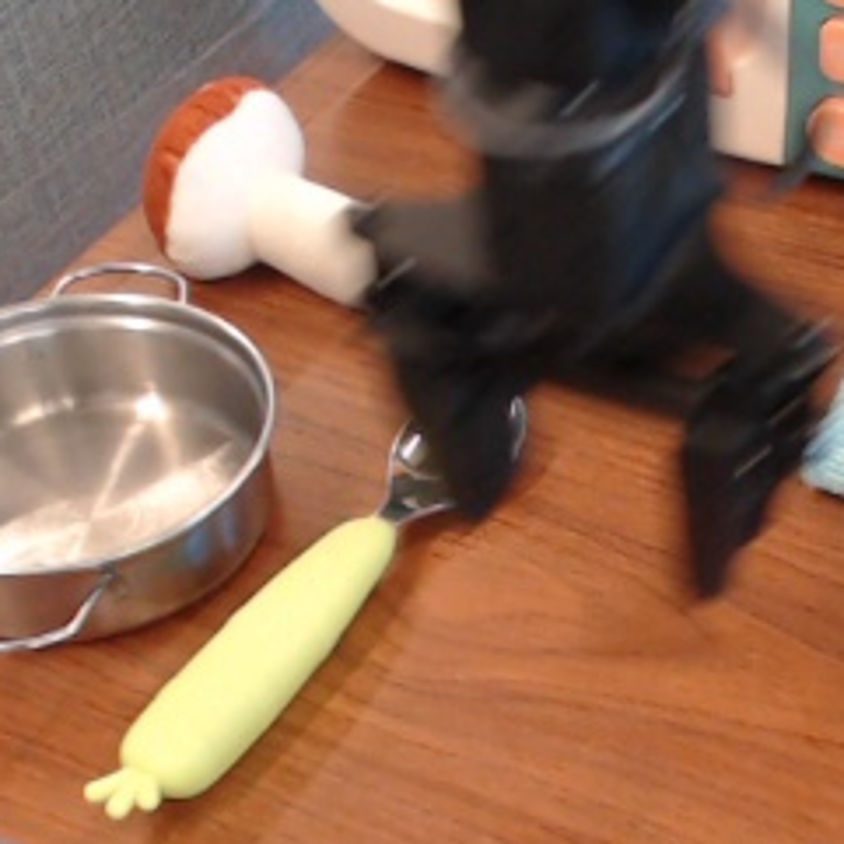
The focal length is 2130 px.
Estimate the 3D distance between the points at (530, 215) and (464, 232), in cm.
3.6
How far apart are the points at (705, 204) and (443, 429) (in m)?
0.069
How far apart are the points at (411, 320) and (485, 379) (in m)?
0.028
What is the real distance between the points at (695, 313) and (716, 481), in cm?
3.3
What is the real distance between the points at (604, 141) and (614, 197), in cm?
1.5
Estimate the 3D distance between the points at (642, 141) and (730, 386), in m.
0.048
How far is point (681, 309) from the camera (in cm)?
39.0
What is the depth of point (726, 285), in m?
0.394
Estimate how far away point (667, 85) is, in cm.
36.2
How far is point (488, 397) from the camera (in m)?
0.440
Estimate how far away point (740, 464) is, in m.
0.396
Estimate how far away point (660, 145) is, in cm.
38.0
